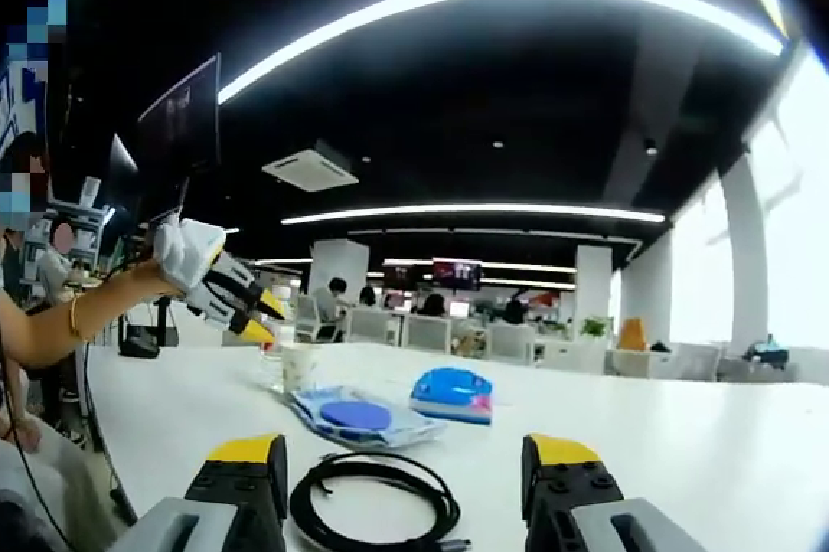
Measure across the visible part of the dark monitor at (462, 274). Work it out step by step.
Real size ≈ 63.6 cm
Opposite edges: (433, 274), (480, 274)
Size in pixels = 480 - 433 = 47 px
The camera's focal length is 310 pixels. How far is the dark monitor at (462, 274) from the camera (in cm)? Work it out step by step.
Distance = focal length · real size / size in pixels = 310 · 63.6 / 47 = 419.5 cm
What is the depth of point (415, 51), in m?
1.78
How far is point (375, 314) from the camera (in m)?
3.18
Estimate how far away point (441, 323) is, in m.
2.76
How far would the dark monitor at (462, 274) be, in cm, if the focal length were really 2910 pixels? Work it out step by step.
Distance = focal length · real size / size in pixels = 2910 · 63.6 / 47 = 3937.8 cm
